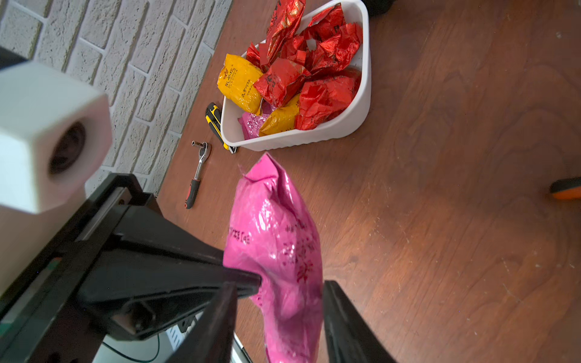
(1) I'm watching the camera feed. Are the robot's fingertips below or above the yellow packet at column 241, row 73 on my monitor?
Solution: below
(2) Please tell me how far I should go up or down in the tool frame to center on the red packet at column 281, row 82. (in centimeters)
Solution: up 7.5 cm
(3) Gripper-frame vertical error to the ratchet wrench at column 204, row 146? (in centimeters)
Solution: down 6.3 cm
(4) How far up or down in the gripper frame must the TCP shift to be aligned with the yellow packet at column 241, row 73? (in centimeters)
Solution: up 8.3 cm
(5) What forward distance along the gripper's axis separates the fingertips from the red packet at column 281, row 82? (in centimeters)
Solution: about 21.2 cm
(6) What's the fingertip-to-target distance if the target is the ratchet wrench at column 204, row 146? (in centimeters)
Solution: about 43.9 cm
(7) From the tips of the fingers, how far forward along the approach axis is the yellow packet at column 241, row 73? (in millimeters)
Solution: about 290 mm
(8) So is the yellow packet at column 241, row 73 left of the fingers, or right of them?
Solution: left
